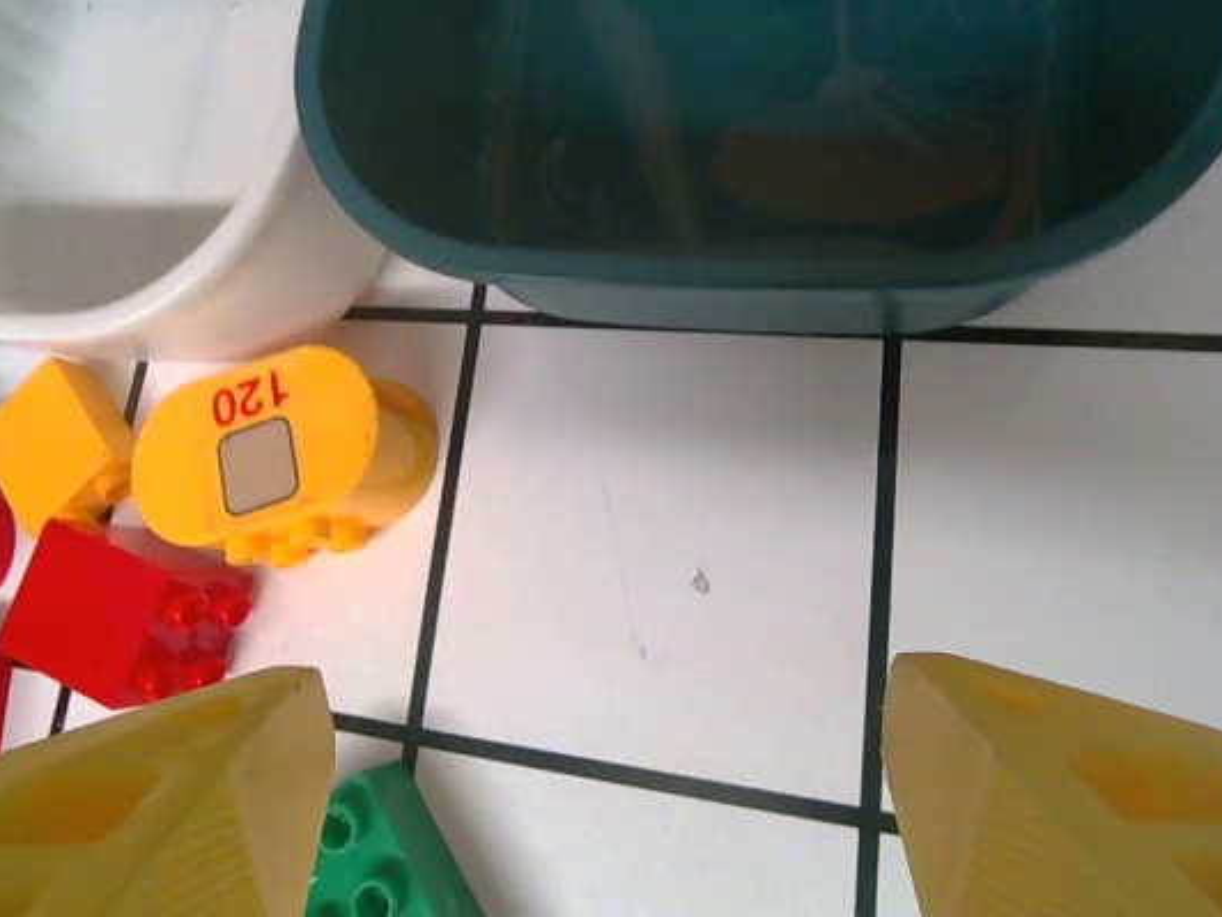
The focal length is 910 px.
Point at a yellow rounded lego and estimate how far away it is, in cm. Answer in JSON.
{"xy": [285, 456], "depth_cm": 19.7}
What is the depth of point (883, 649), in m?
0.184
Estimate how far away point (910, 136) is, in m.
0.206
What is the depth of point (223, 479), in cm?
20.0
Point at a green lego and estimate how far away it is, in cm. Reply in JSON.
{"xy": [387, 865], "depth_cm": 18.1}
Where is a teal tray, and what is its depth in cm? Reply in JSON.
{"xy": [1009, 49], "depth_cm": 20.5}
